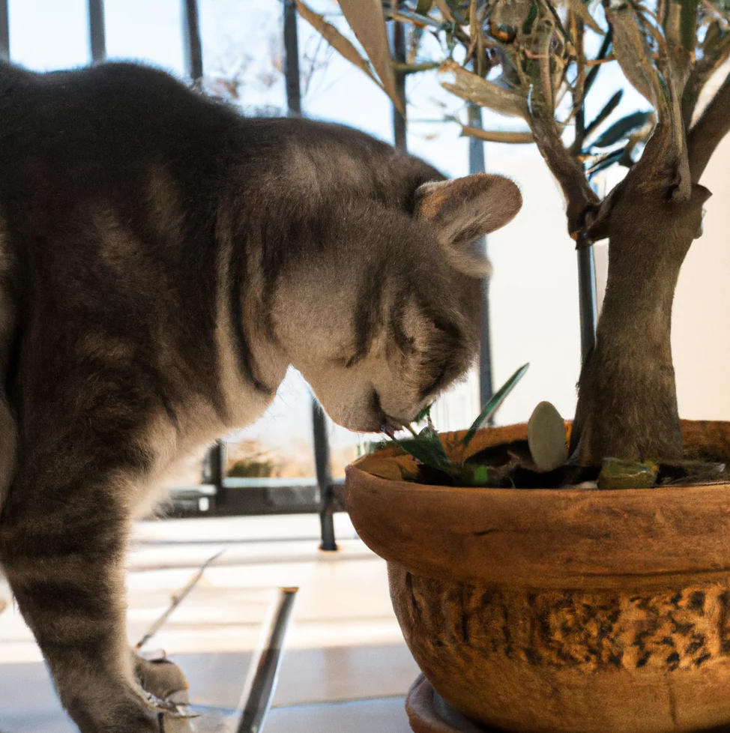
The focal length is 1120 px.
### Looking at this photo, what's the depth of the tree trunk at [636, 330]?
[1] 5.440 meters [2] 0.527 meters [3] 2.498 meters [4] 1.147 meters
2

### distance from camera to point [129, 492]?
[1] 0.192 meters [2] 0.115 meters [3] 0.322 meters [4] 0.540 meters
4

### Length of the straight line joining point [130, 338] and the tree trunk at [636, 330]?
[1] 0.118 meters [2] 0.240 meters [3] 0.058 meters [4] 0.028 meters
2

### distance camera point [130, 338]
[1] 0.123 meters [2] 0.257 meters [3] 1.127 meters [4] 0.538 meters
4

